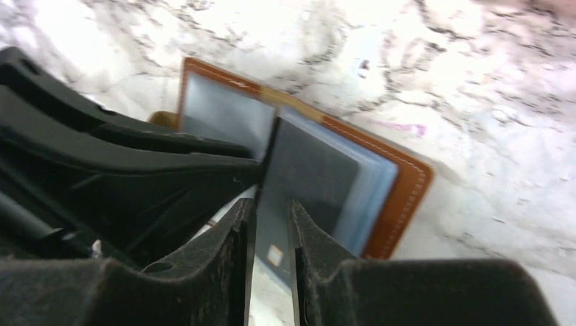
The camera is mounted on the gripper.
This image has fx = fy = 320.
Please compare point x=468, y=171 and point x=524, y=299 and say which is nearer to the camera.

Point x=524, y=299 is nearer.

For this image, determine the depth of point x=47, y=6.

Roughly 10.3 inches from the viewpoint.

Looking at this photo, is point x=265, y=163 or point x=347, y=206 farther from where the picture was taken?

Point x=265, y=163 lies farther out.

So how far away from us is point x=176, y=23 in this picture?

7.8 inches from the camera.

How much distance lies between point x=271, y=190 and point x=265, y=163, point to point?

About 0.6 inches.

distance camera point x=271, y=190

Maybe 7.1 inches.

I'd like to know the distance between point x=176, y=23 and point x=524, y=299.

approx 8.6 inches

